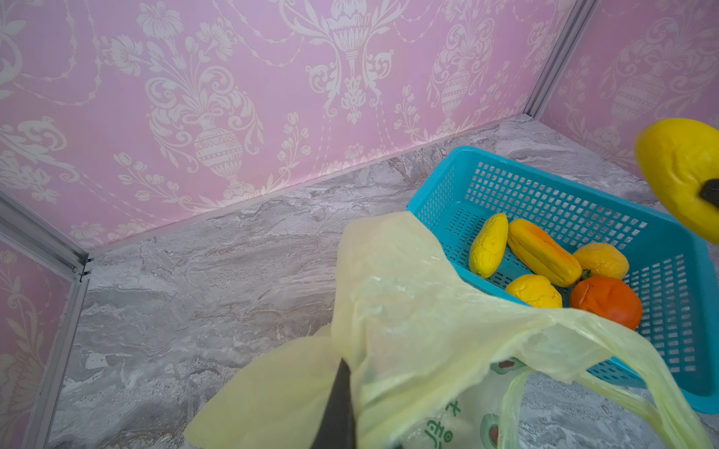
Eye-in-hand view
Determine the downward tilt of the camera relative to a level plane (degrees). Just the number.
50
